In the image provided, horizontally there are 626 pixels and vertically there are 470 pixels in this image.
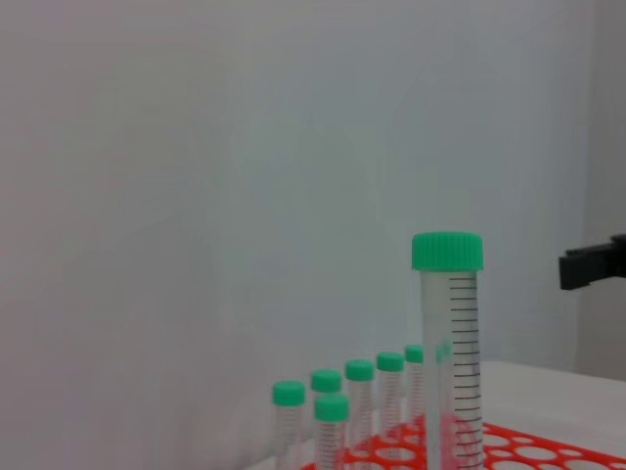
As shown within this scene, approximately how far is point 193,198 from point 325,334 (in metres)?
0.204

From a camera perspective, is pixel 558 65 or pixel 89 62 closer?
pixel 89 62

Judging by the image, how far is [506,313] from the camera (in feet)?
2.910

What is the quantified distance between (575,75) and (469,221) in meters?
0.446

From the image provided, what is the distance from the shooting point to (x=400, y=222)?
2.223 feet

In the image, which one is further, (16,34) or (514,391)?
(514,391)

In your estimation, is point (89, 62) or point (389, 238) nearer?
point (89, 62)

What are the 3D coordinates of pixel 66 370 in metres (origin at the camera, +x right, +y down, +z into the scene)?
(-0.157, 0.087, 0.392)

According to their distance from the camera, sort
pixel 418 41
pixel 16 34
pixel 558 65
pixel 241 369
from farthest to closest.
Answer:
pixel 558 65
pixel 418 41
pixel 241 369
pixel 16 34

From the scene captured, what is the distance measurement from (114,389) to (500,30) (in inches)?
27.92

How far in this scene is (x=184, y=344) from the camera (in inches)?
18.14

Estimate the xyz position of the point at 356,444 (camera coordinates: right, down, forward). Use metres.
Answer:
(0.035, 0.144, 0.419)

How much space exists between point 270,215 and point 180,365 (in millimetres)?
151

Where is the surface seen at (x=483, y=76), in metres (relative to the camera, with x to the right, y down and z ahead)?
(0.239, -0.218, 0.812)

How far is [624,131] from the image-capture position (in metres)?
1.082

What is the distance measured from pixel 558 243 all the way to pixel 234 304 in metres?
0.724

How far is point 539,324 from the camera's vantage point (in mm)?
978

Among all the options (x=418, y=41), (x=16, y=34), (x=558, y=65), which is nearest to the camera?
(x=16, y=34)

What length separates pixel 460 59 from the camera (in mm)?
766

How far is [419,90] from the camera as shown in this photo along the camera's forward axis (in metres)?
0.699

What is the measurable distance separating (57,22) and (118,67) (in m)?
0.047

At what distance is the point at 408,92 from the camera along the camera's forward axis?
0.681 metres

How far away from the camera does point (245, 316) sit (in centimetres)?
50.6
